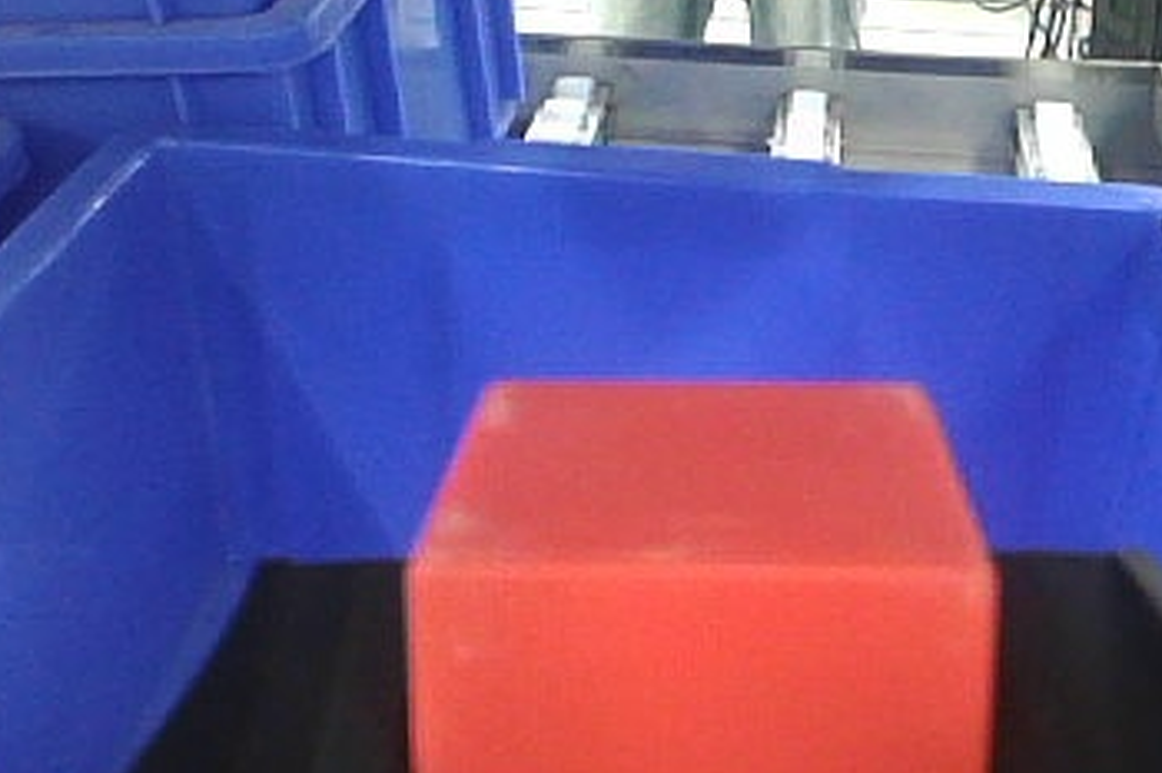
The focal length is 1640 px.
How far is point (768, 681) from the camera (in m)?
0.10
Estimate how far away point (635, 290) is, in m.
0.54
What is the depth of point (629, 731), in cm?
10.0
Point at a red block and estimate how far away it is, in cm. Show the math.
Position in the image: (708, 602)
Edges: (413, 724), (991, 724)
Span in pixels = 991 - 413 = 578 px
True span ≈ 3.5 cm
Distance from the camera = focal length · true span / span in pixels = 1640 · 3.5 / 578 = 9.9 cm
